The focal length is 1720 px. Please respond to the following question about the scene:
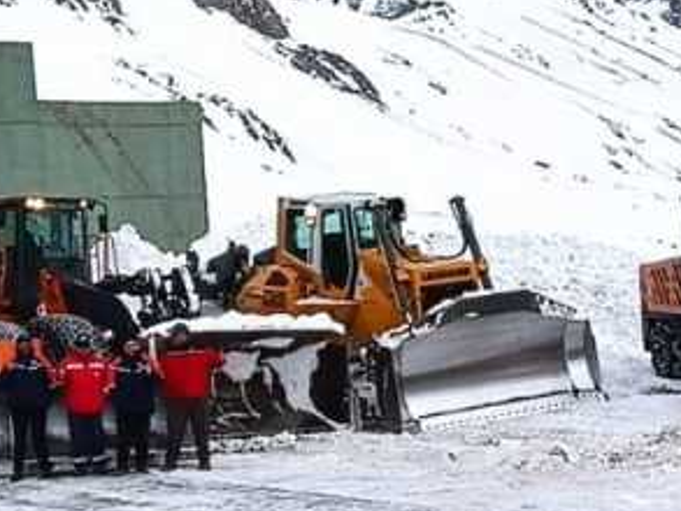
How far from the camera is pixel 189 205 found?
36421mm

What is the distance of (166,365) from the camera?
14.2 m

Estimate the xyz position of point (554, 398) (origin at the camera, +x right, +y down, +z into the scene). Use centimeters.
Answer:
(209, 140, 1677)

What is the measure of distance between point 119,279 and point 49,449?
183 inches

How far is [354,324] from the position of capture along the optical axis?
57.6 ft

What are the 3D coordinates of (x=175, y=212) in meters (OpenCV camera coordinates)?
(-3.47, -0.90, 36.13)

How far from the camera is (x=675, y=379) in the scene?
68.5 ft

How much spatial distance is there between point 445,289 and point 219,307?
4685mm

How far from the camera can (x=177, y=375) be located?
1419 cm

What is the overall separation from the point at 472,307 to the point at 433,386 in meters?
0.83

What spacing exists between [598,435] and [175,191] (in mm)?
22310

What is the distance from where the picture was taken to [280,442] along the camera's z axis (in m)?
15.7

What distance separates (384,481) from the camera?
1238 centimetres

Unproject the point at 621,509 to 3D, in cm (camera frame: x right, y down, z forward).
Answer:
(171, 155, 1039)

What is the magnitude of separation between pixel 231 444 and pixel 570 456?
3756mm

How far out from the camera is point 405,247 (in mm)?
18016

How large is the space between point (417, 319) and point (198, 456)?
3469 mm

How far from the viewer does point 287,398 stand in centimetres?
1623
